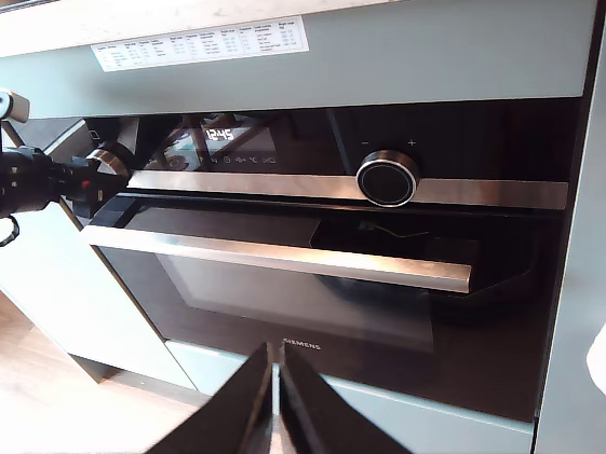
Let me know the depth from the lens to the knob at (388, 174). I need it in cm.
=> 35.7
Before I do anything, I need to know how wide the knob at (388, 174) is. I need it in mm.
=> 43
